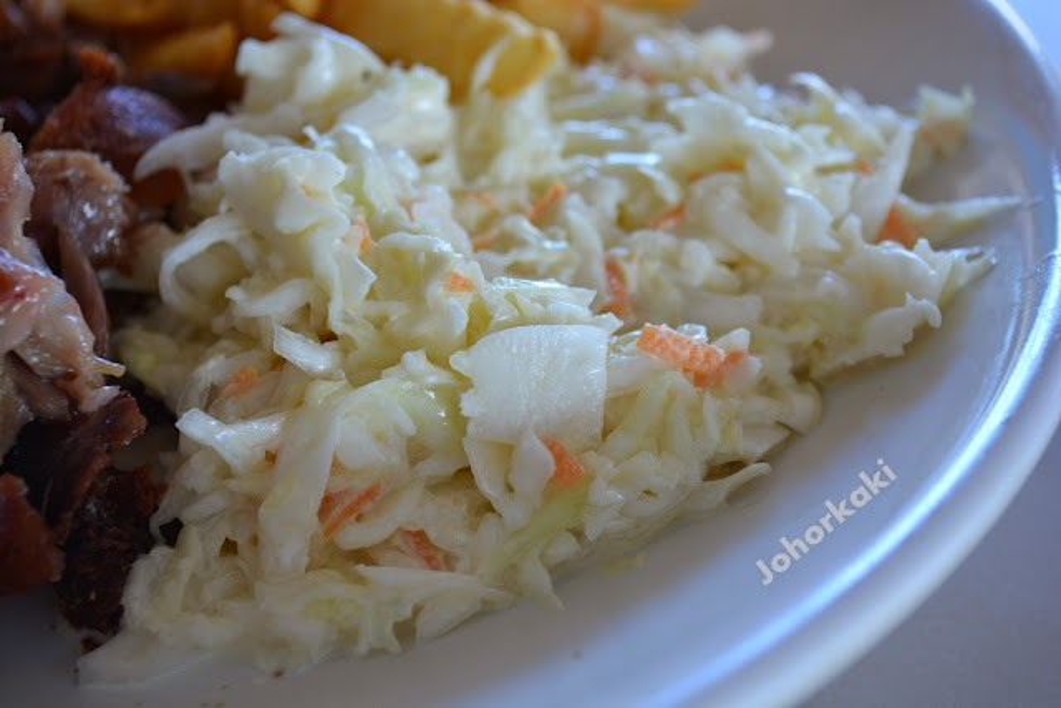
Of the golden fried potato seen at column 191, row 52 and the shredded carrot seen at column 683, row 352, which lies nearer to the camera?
The shredded carrot.
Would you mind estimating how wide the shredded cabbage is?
0.075 m.
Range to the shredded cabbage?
0.175 m.
